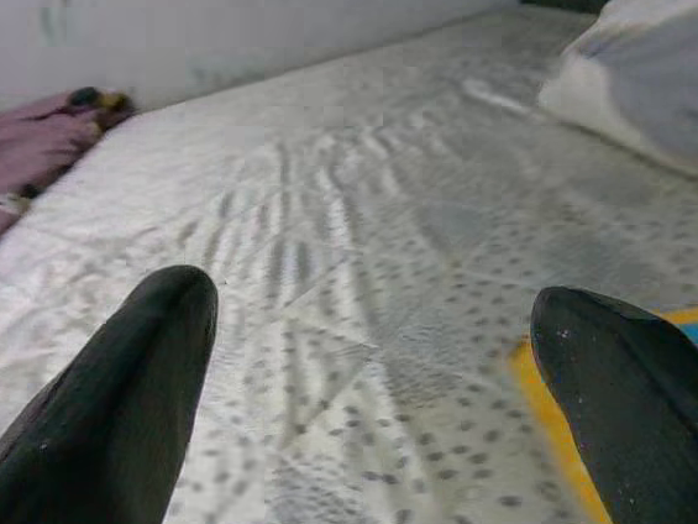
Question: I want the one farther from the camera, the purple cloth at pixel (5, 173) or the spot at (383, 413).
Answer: The purple cloth at pixel (5, 173).

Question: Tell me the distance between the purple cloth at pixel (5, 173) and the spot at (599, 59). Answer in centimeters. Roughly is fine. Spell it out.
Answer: One hundred three centimetres.

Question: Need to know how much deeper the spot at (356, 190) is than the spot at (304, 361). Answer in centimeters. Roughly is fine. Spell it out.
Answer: Twenty-three centimetres.

